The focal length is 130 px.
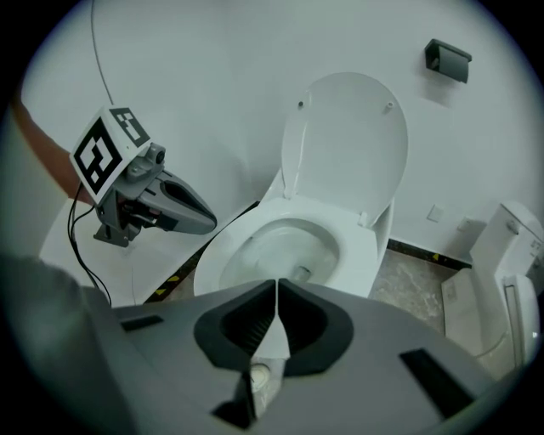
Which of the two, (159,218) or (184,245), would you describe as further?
(184,245)

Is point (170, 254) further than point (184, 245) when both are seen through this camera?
No

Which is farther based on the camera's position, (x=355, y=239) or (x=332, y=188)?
(x=332, y=188)

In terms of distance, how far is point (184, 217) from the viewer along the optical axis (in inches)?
4.32

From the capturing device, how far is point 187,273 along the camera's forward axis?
65.2 centimetres

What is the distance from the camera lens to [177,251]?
60.1 cm

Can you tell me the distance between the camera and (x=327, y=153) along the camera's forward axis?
13.44 inches

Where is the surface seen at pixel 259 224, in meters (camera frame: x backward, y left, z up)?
(-0.367, 0.044, -0.023)

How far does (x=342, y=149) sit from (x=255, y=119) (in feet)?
2.14

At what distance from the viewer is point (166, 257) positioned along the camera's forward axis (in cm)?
55.0

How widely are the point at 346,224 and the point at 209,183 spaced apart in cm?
74.8

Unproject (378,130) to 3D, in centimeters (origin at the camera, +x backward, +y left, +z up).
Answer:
(-22.6, -25.4, 21.1)

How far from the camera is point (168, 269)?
0.57m

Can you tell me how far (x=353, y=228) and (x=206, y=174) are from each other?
77.1 centimetres

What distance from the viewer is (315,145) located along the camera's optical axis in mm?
353

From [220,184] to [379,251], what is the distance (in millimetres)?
864

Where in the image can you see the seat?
[360,255]

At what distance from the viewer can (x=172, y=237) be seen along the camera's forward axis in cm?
57.4
